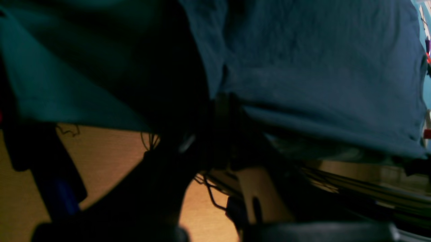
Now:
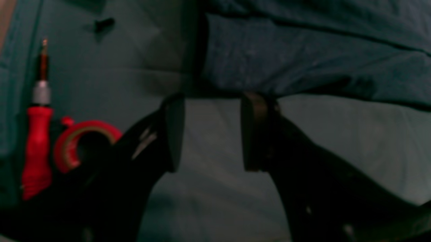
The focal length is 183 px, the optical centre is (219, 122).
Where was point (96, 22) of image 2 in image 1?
out of view
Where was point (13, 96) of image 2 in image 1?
out of view
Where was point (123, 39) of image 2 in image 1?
out of view
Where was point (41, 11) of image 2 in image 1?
out of view
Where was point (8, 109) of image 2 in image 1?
out of view
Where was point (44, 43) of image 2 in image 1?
out of view
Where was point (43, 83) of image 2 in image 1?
out of view
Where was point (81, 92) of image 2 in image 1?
out of view
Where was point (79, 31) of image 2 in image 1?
out of view
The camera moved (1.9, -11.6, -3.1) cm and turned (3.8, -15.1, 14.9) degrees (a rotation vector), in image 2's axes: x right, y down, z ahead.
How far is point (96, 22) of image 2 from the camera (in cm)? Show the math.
Same point in image 1: out of view, so can't triangulate
Depth by eye ~ 16.9 cm
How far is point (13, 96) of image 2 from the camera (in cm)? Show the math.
Same point in image 1: out of view, so can't triangulate
Depth by eye ~ 14.8 cm
